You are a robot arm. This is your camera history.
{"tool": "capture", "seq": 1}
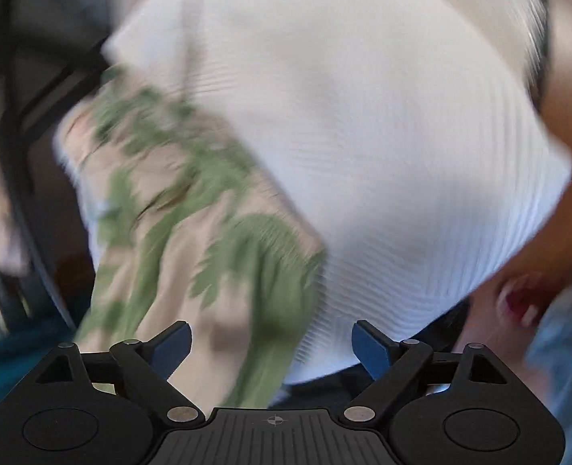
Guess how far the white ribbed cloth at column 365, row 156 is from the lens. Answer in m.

Approximately 0.151 metres.

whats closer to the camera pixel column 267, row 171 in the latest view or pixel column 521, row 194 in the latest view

Pixel column 521, row 194 in the latest view.

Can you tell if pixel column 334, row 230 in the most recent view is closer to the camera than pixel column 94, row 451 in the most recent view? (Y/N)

N.

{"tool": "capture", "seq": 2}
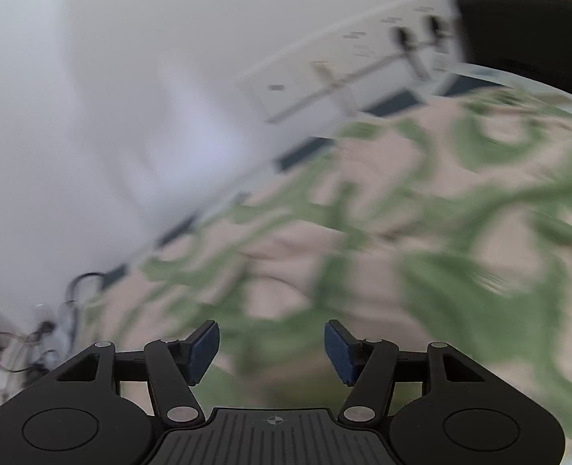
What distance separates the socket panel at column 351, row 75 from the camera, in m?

Approximately 0.468 metres.

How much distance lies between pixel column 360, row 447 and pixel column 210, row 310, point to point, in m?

Approximately 0.292 metres.

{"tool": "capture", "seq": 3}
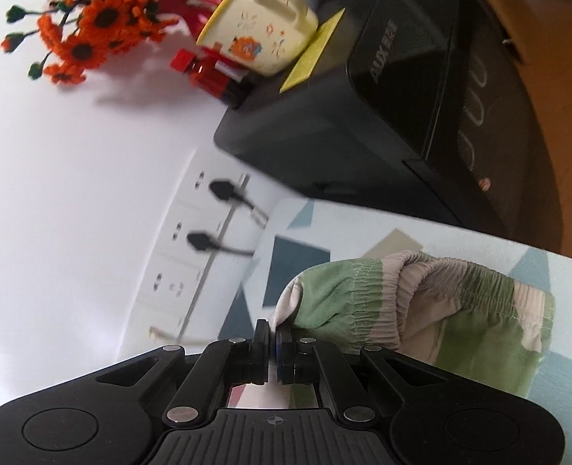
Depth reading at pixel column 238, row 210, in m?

Approximately 0.481 metres.

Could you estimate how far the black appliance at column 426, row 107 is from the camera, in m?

Approximately 0.201 metres.

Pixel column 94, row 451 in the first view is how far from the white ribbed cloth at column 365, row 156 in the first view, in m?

Approximately 0.160 metres.

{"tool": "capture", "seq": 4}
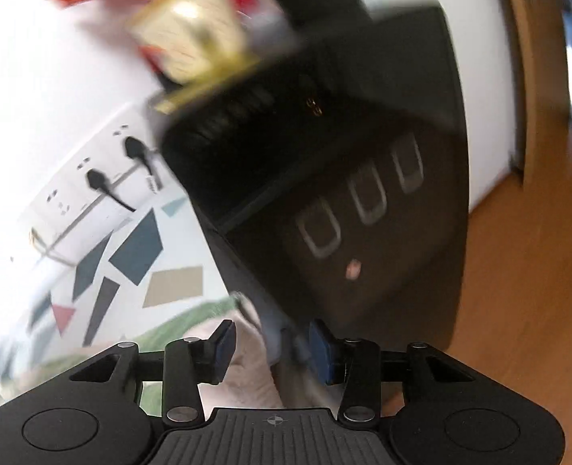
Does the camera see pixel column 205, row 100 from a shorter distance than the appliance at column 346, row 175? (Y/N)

Y.

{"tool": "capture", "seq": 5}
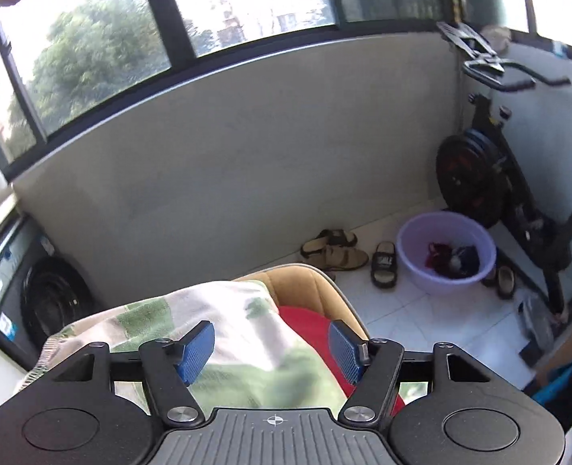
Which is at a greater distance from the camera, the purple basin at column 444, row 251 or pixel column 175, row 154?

The purple basin at column 444, row 251.

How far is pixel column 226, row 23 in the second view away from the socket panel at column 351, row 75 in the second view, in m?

Approximately 0.229 metres.

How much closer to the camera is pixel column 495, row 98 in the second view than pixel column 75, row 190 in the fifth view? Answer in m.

0.737 metres.

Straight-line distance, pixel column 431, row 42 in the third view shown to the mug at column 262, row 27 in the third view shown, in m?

Approximately 0.146 metres.

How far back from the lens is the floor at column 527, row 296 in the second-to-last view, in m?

Approximately 0.711 metres.

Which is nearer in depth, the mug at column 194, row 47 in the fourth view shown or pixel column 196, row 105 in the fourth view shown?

Pixel column 196, row 105 in the fourth view shown.

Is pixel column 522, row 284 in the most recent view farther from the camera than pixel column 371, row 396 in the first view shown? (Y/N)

Y.

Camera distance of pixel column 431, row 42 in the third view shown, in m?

Approximately 0.201 metres.

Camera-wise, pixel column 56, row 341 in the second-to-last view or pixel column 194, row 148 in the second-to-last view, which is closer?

Pixel column 194, row 148 in the second-to-last view.

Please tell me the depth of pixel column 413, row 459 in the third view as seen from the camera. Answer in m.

Approximately 0.039 metres.

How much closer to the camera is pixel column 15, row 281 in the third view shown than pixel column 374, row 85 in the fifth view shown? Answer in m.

0.885 metres.

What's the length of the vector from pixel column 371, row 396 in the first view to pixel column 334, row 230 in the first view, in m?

Approximately 0.120 metres.

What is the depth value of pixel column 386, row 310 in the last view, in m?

Approximately 1.204 metres.

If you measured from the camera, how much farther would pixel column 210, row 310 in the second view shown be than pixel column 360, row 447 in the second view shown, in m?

Approximately 0.271 metres.

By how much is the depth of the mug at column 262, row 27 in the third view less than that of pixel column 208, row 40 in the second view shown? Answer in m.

0.191 metres.

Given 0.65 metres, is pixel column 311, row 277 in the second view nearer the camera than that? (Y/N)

Y.

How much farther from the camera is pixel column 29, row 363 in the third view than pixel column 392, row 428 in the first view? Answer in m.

0.291 metres.

